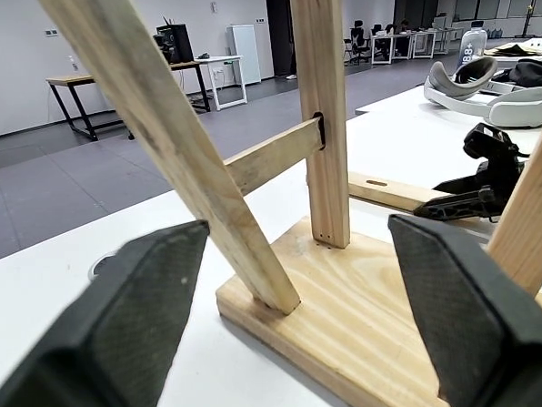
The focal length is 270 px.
[request] How far into the scene is the spot at pixel x=374, y=210, counting from the camera?
[reply] About 34.3 centimetres.
[request] From this vantage point, how far off is the spot at pixel x=240, y=201?
[reply] About 15.4 centimetres.
[request] How much more distant than the spot at pixel x=246, y=376 is the spot at pixel x=330, y=137?
[reply] About 3.1 centimetres.
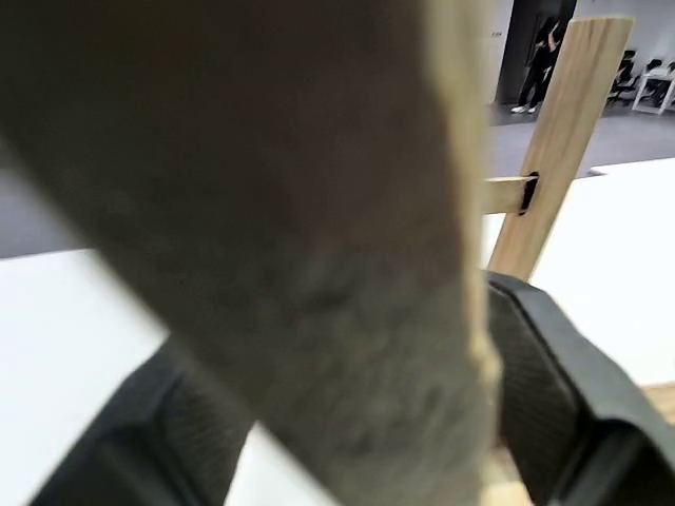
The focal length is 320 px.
[request] How far into the scene is the spot at pixel x=126, y=485, counting from the camera?
[reply] About 5.0 centimetres.
[request] From this vantage point, how far off is the spot at pixel x=548, y=300?
[reply] About 6.6 centimetres.
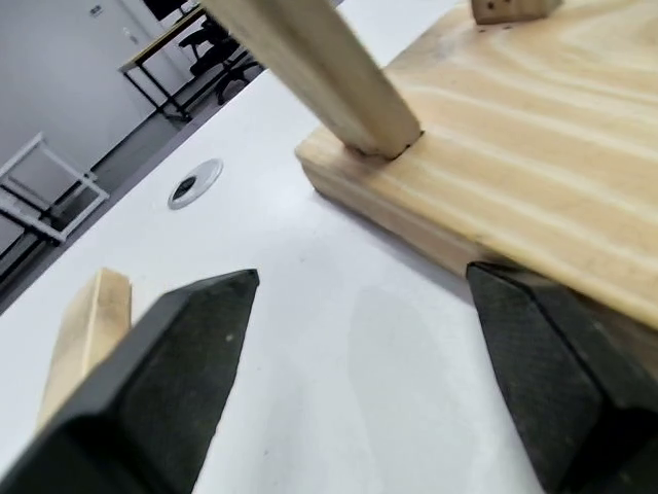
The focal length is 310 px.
[request] How far into the scene is the spot at pixel x=403, y=472, counting from the camera?
[reply] About 9.2 centimetres.
[request] From this vantage point, how far off is the spot at pixel x=357, y=152?
[reply] About 15.0 centimetres.
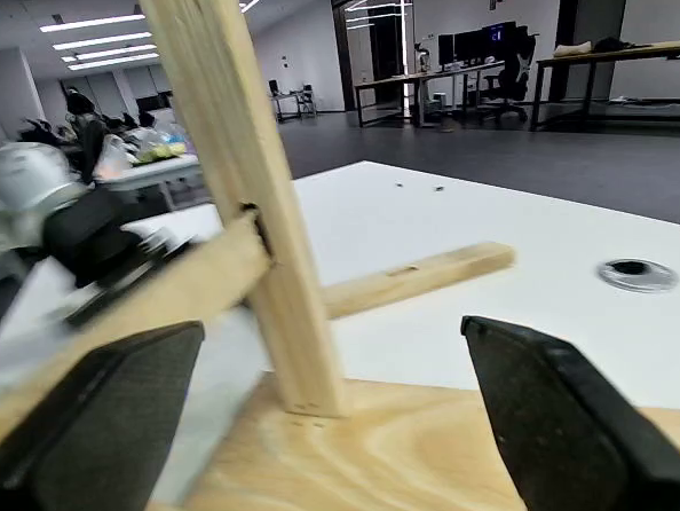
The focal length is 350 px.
[request] How far into the scene is the spot at pixel x=527, y=345, counting from the camera?
[reply] About 6.9 centimetres.
[request] From this vantage point, how far off is the spot at pixel x=665, y=280?
[reply] About 29.6 centimetres.
